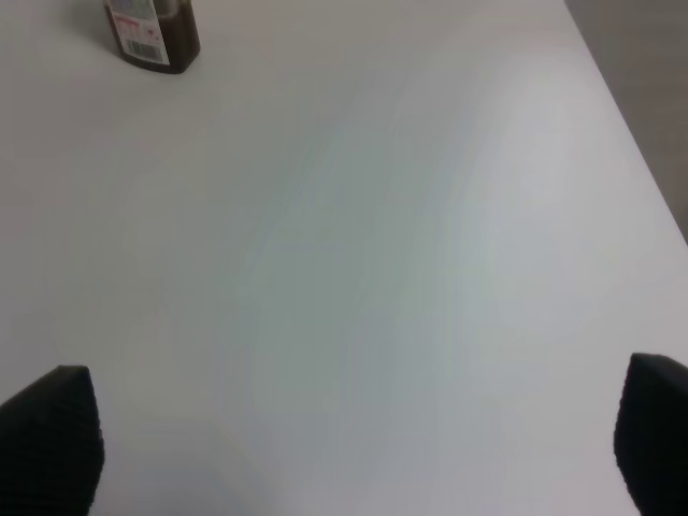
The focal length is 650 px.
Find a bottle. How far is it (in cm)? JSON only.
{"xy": [177, 38], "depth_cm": 47.4}
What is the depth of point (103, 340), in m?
0.349
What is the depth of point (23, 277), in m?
0.371
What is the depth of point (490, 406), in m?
0.336
